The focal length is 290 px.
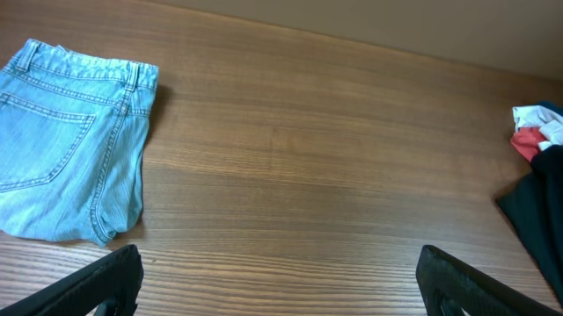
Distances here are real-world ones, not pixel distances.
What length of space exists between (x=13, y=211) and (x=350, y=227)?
446mm

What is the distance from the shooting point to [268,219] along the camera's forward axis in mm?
428

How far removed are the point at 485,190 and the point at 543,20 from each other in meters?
0.411

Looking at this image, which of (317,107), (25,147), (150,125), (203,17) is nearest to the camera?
(25,147)

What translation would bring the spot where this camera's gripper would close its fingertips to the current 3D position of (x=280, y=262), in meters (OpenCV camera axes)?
(-0.002, 0.112, 0.308)

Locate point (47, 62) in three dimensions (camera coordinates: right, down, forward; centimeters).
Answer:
(-34.3, -14.1, 41.3)

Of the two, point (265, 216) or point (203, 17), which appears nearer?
point (265, 216)

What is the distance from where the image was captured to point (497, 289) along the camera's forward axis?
0.064 meters

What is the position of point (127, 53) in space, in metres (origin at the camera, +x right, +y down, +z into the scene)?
(-0.281, -0.193, 0.515)

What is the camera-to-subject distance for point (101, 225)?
339 mm

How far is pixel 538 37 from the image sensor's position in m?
0.660

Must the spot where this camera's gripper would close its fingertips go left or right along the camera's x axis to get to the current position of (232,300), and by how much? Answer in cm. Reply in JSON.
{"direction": "left", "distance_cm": 6.3}

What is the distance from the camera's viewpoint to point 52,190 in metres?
0.346

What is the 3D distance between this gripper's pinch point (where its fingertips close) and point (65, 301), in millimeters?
57

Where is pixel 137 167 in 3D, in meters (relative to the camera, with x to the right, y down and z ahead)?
(-0.213, 0.012, 0.418)

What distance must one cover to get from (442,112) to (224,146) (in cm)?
47.9

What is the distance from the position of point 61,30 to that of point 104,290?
24.24 inches

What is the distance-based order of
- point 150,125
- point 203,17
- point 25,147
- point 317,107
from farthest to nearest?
1. point 203,17
2. point 317,107
3. point 150,125
4. point 25,147

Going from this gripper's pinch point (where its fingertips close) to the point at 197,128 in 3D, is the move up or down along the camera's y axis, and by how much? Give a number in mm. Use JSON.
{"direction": "up", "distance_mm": 84}

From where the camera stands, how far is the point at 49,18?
0.514 meters

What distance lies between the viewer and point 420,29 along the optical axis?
0.642m

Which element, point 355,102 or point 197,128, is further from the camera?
point 355,102

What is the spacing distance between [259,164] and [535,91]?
2.532 feet

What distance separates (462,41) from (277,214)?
0.614 meters

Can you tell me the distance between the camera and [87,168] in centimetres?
35.9

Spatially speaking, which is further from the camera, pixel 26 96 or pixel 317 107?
pixel 317 107

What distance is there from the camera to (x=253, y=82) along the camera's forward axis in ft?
1.794
